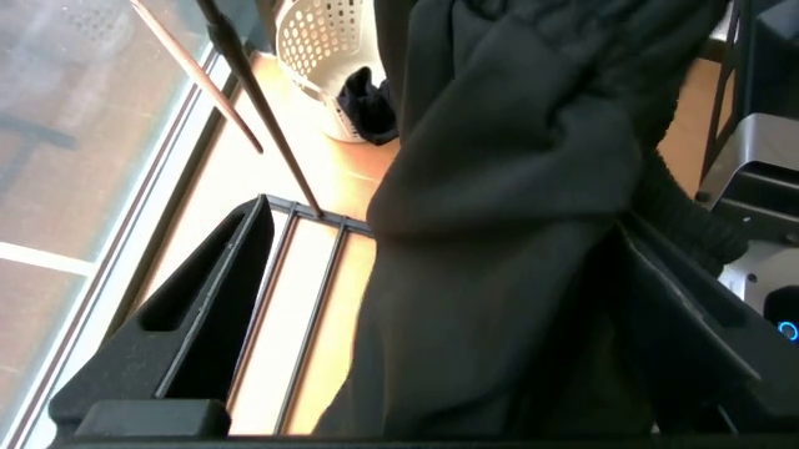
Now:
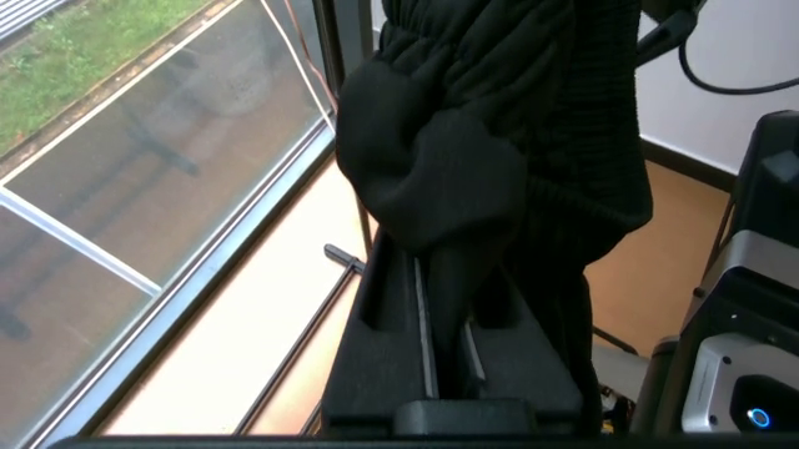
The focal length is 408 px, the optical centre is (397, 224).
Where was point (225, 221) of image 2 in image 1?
[134, 192]
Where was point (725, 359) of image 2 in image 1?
[751, 277]
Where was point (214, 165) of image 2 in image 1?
[92, 131]
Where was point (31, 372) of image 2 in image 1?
out of view
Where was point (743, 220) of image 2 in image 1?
[749, 99]
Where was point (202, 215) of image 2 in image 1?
[102, 193]
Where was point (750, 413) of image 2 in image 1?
[780, 328]
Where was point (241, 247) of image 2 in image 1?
[163, 217]
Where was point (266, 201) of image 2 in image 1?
[176, 157]
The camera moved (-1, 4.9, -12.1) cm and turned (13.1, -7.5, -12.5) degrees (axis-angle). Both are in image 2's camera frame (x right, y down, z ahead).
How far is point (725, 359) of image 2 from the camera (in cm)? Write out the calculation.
Same point in image 1: (751, 277)
Lens distortion: small
With the camera's turn undone = (751, 277) rotated by (-13.1, 7.5, 12.5) degrees = (860, 495)
Parallax in y = 495 − 359 = 136 px
Pixels from centre = 495 − 224 = 271 px
Depth = (focal length × move down − pixels from centre × move ahead) / parallax = (408 × 4.9 − 271 × (-12.1)) / 136 = (1999.2 − (-3279.1)) / 136 = 5278.3 / 136 = 38.8 cm
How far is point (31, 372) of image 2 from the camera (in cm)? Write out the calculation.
Same point in image 1: out of view, so can't triangulate
Estimated depth ≈ 97.3 cm
